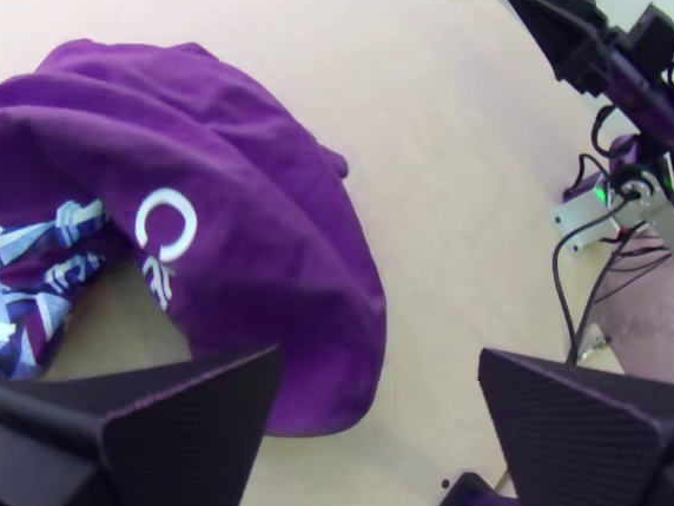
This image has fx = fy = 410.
Is the distance from the camera to the surface at (401,191) smaller than the distance from the camera to the surface at (625,313)?
(A) Yes
(B) No
(A)

From where this photo was taken, how far away is the surface at (596,79)?
(A) 50 centimeters
(B) 24 centimeters
(C) 34 centimeters
(D) 16 centimeters
(B)

Estimate how far from the lens the surface at (84,317) is.
(A) 20 centimeters
(B) 38 centimeters
(C) 11 centimeters
(A)

Find the real distance, not the image one, between the surface at (94,208) and the surface at (625,313).
(A) 20 centimeters
(B) 42 centimeters
(C) 90 centimeters
(D) 189 centimeters
(C)

